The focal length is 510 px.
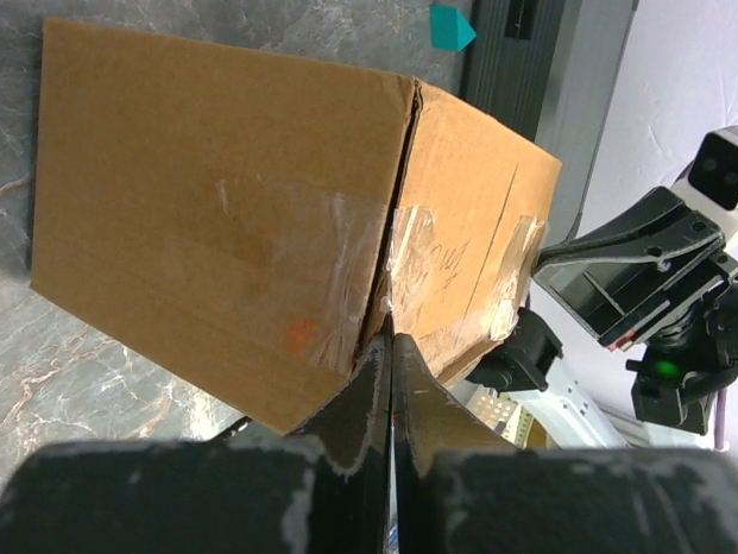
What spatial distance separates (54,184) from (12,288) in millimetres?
52

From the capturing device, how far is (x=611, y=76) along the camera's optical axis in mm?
561

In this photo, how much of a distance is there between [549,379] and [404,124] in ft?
1.51

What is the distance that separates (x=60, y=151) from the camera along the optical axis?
202mm

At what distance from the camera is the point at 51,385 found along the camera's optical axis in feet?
0.83

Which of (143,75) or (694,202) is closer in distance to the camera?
(143,75)

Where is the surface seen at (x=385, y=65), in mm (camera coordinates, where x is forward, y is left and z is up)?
(390, -13, 160)

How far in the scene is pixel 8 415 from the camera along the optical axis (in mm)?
242

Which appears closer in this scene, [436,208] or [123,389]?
[436,208]

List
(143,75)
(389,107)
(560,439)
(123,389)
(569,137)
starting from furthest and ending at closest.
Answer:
(560,439), (569,137), (123,389), (143,75), (389,107)

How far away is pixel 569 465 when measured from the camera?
32mm

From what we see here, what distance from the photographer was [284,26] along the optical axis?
0.30 metres

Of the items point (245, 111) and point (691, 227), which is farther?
point (691, 227)

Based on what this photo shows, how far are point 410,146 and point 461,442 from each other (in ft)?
0.26

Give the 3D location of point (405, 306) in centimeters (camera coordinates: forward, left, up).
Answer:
(15.7, -1.2, -0.9)

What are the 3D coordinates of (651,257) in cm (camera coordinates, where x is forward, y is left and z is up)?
(30.5, -17.4, 1.2)

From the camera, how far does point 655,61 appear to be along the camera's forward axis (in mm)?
630

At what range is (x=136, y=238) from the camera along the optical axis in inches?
7.29

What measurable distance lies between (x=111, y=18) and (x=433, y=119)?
167 millimetres

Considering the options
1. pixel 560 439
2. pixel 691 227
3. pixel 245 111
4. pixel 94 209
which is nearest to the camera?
pixel 245 111

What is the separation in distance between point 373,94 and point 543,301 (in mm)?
767

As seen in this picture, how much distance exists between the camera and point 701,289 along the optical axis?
31.1cm

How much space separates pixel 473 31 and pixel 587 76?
0.14 meters
